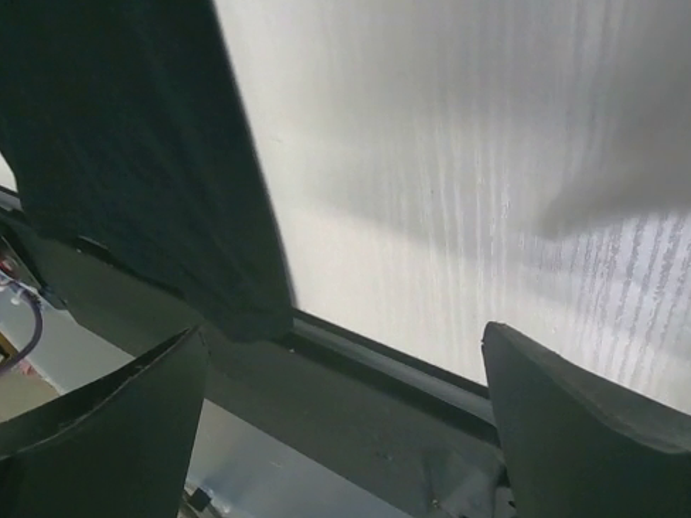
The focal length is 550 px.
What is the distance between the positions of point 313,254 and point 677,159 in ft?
0.432

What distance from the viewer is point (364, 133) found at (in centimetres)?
16.0

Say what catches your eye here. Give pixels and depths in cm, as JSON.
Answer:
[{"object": "t-shirt", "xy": [108, 108], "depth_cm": 22.4}]

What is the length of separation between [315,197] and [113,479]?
122 millimetres

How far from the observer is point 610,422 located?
80 millimetres

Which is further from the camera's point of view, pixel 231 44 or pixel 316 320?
pixel 316 320

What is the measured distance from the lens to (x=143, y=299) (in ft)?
1.192

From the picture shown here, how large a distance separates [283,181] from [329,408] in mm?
156

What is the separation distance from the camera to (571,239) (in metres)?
0.146

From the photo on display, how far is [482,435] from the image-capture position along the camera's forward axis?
0.233 meters

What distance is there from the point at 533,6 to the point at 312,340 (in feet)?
0.627

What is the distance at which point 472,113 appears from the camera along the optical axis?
0.447 ft

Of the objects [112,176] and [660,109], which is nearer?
[660,109]

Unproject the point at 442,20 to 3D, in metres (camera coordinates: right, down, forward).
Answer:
(0.022, -0.053, 0.124)

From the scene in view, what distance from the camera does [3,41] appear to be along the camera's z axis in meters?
0.239

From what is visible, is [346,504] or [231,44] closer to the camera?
[231,44]

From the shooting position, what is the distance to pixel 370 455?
0.316 metres

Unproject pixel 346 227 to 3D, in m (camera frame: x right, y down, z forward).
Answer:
(0.000, -0.011, 0.194)
